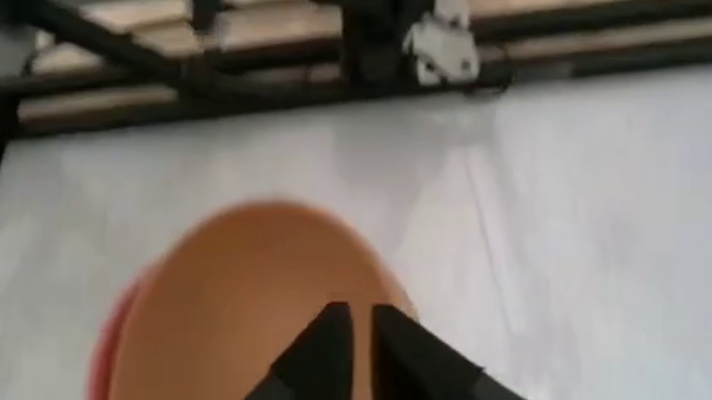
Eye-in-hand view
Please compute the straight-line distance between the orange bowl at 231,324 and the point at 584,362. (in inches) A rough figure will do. 10 in
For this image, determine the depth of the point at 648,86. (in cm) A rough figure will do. Around 51 cm.
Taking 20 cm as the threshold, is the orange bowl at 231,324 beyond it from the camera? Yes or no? Yes.
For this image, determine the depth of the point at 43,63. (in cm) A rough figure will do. Close to 52 cm.
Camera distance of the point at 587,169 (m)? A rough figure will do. Depth: 0.47 m.
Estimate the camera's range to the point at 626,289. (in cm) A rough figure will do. 41 cm from the camera.
